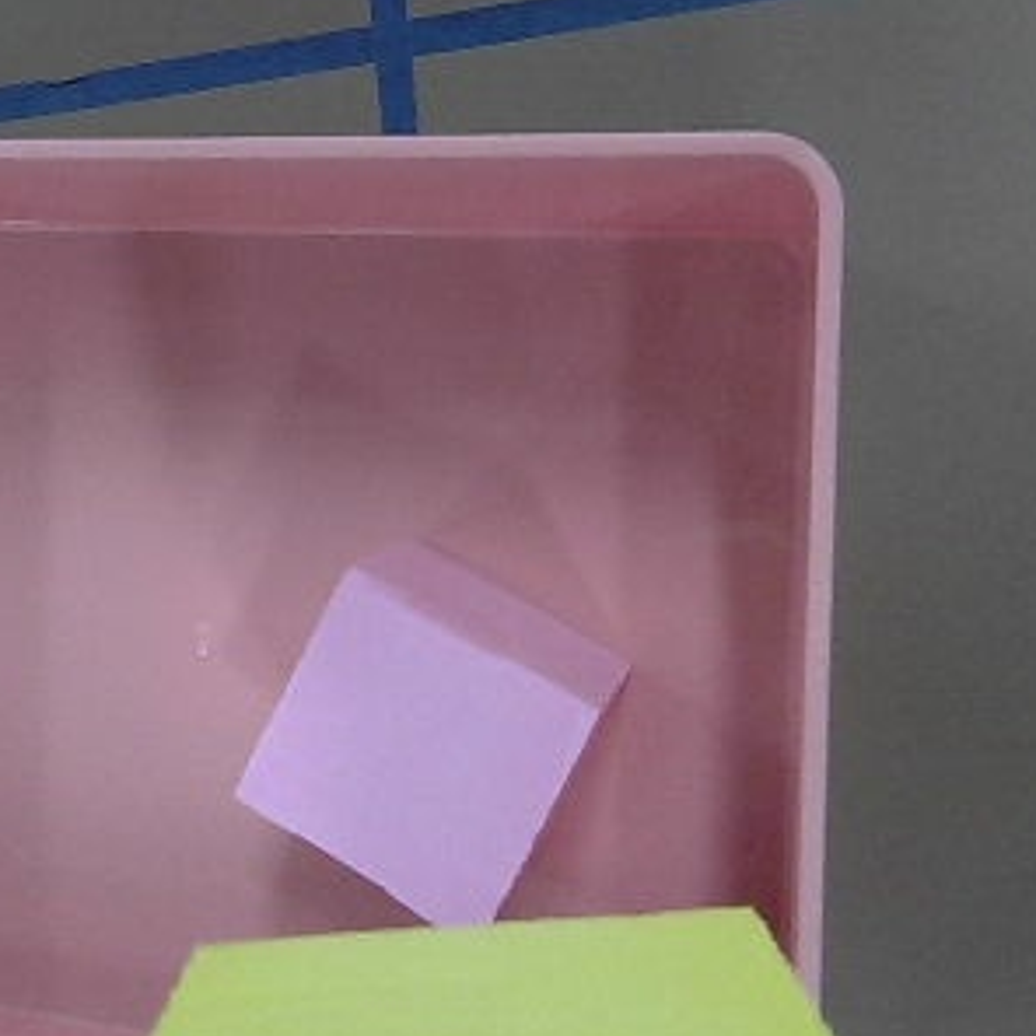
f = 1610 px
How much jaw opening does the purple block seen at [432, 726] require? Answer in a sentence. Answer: The purple block seen at [432, 726] is approximately 64 mm in width.
